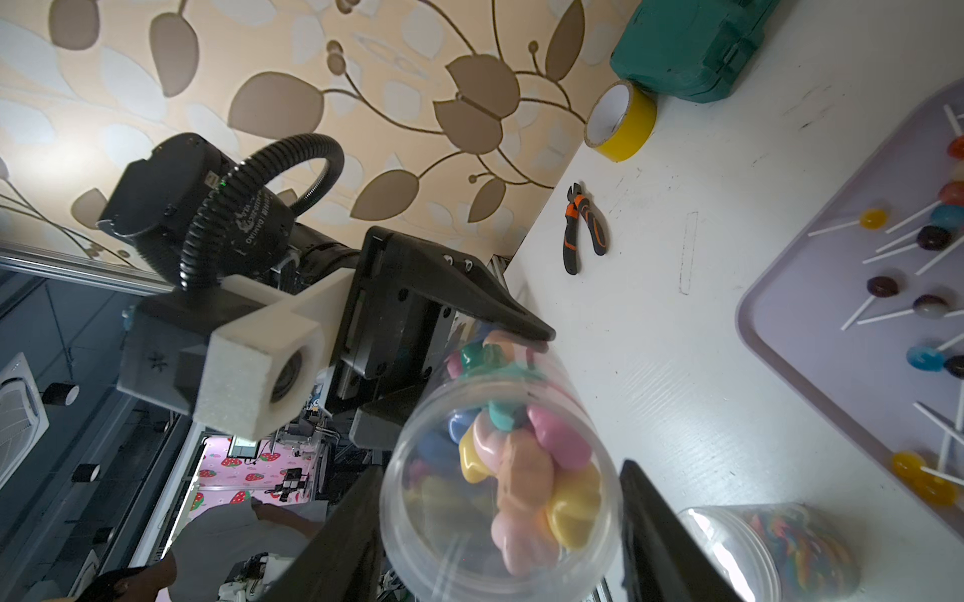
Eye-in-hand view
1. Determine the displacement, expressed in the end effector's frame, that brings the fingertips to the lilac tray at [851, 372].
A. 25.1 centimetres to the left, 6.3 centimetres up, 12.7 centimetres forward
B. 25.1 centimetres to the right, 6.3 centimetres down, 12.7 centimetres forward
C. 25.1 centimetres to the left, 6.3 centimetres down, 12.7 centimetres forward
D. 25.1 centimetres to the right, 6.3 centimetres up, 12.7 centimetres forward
B. 25.1 centimetres to the right, 6.3 centimetres down, 12.7 centimetres forward
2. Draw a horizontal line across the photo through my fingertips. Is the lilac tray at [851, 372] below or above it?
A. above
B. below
A. above
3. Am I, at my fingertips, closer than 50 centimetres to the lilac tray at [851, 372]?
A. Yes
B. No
A. Yes
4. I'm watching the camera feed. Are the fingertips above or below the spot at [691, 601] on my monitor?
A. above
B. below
A. above
